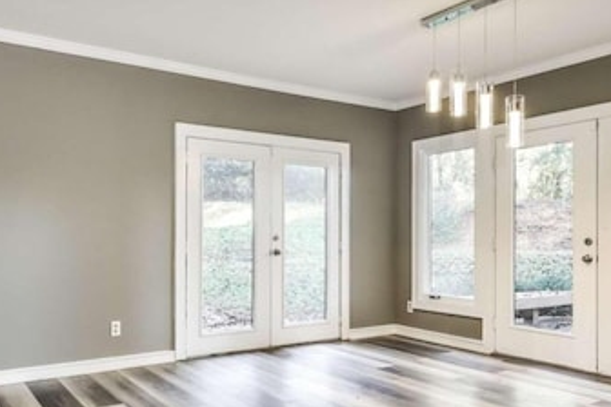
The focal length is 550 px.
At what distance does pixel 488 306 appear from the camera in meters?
5.40

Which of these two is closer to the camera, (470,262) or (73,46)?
(73,46)

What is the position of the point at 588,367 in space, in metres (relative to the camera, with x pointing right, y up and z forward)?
(2.35, -1.39, 4.58)

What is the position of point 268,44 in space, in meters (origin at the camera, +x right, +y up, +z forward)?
(-0.31, 1.25, 4.59)

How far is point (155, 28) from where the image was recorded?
420 centimetres

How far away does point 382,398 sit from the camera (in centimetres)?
373

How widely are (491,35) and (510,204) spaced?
5.30 ft

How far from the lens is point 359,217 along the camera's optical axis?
20.5 ft

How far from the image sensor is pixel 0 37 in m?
4.20

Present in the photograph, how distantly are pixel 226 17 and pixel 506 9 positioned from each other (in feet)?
6.26

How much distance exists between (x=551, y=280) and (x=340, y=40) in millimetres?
2765

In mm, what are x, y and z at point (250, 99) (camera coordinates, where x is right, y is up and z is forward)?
(-555, 997, 5525)

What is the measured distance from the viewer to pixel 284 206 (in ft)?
18.5

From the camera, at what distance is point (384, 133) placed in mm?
6553

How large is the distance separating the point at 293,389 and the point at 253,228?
189 cm

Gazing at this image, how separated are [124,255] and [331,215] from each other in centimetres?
232

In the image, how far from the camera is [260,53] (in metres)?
4.82

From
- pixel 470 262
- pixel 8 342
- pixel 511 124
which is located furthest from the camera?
pixel 470 262

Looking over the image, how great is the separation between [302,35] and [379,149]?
7.72 ft

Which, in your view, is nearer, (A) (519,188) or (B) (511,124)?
(B) (511,124)

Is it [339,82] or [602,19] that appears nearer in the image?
[602,19]

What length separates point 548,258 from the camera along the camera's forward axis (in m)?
4.98

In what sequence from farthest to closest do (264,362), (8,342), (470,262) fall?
1. (470,262)
2. (264,362)
3. (8,342)
